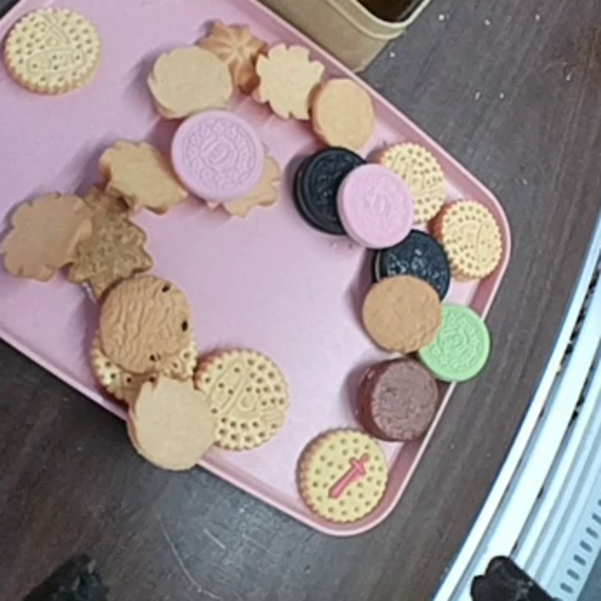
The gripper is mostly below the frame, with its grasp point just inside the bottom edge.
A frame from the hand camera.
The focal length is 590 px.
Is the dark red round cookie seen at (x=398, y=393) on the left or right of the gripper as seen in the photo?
Right, judging by the image.
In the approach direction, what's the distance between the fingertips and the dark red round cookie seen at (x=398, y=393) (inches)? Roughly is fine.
Around 7 inches to go.
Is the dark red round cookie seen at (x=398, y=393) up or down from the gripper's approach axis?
It's down in the gripper's frame.
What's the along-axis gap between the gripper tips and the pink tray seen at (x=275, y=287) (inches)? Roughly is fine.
About 8 inches along the axis.
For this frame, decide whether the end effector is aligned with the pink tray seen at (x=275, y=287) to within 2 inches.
yes
